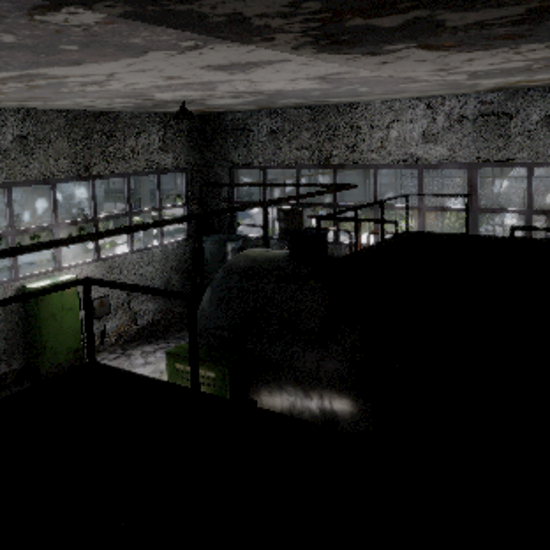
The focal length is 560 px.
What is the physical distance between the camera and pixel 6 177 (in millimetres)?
13268

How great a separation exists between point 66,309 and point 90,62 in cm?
917

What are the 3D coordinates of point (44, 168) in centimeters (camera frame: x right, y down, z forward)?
(-598, -278, 1414)

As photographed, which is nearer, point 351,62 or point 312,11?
point 312,11

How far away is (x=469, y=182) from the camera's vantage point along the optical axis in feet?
49.4

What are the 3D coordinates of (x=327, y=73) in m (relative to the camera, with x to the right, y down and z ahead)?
(0.84, -3.33, 8.99)

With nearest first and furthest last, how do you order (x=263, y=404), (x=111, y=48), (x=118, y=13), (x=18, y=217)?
(x=118, y=13) < (x=111, y=48) < (x=263, y=404) < (x=18, y=217)

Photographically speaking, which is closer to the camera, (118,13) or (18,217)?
(118,13)

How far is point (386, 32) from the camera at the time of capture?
18.9 ft

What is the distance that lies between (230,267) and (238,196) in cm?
4408

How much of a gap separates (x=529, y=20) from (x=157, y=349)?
43.5 feet

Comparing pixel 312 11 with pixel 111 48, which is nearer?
pixel 312 11

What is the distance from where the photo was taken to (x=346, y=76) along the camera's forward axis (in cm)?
961

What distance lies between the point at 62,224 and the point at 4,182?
201 cm

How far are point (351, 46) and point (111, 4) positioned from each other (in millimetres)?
3326

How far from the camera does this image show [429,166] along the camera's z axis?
15522 millimetres

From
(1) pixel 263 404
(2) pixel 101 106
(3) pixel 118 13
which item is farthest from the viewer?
(2) pixel 101 106

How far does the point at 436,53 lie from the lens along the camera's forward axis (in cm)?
740

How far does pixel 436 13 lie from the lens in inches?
195

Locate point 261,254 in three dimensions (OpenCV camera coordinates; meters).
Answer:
(-0.27, -0.41, 10.63)

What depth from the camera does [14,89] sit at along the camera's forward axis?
30.8 feet

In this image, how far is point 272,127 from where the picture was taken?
58.5 feet

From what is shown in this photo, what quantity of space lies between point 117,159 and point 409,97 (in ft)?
28.0
